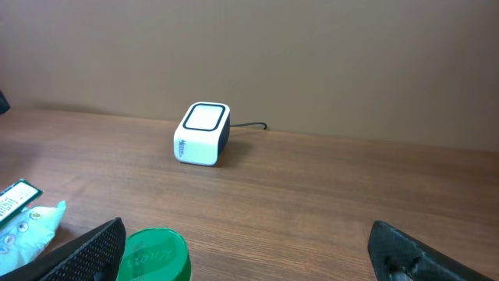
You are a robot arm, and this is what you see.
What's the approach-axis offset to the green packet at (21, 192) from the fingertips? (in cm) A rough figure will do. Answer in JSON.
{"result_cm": 18}
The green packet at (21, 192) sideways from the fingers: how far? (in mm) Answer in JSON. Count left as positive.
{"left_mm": 280}
